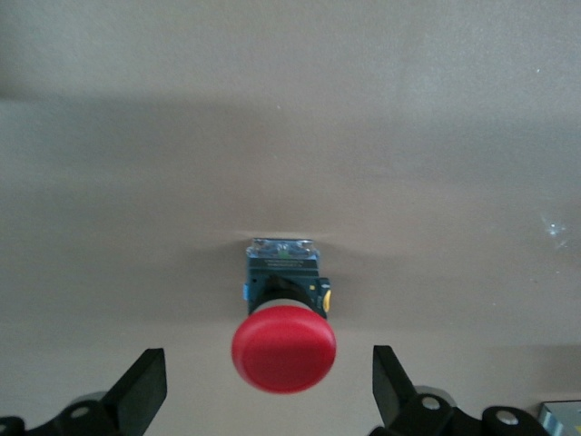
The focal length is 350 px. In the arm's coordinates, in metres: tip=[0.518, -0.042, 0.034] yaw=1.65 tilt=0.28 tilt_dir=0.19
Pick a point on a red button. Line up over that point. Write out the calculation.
Red button: pixel (283, 345)
Going straight down, the gripper lands at: (273, 300)
Error right in the picture ≈ 0.006 m
Error up in the picture ≈ 0.029 m (measured parallel to the ground, though from here the point appears below the landing spot)
Picture right, in the arm's axes = (cos(yaw), sin(yaw)) = (cos(1.65), sin(1.65)) = (-0.079, 0.997)
Picture up, in the arm's axes = (-sin(yaw), cos(yaw)) = (-0.997, -0.079)
Move = error right · picture right + error up · picture up = 0.006 · (-0.079, 0.997) + 0.029 · (-0.997, -0.079) = (-0.029, 0.004) m
New position = tip + move = (0.518, -0.042) + (-0.029, 0.004) = (0.489, -0.038) m
Length of the move = √((-0.029)² + 0.004²) = 0.029 m
Lined up before the move (within 0.02 m)? 0.029 ≥ 0.02, so no
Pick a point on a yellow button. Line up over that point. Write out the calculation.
Yellow button: pixel (328, 295)
Going straight down, the gripper lands at: (273, 300)
Error right in the picture ≈ 0.027 m
Error up in the picture ≈ 0.025 m
Picture right, in the arm's axes = (cos(yaw), sin(yaw)) = (cos(1.65), sin(1.65)) = (-0.079, 0.997)
Picture up, in the arm's axes = (-sin(yaw), cos(yaw)) = (-0.997, -0.079)
Move = error right · picture right + error up · picture up = 0.027 · (-0.079, 0.997) + 0.025 · (-0.997, -0.079) = (-0.027, 0.025) m
New position = tip + move = (0.518, -0.042) + (-0.027, 0.025) = (0.491, -0.017) m
Length of the move = √((-0.027)² + 0.025²) = 0.037 m
Lined up before the move (within 0.02 m)? 0.037 ≥ 0.02, so no
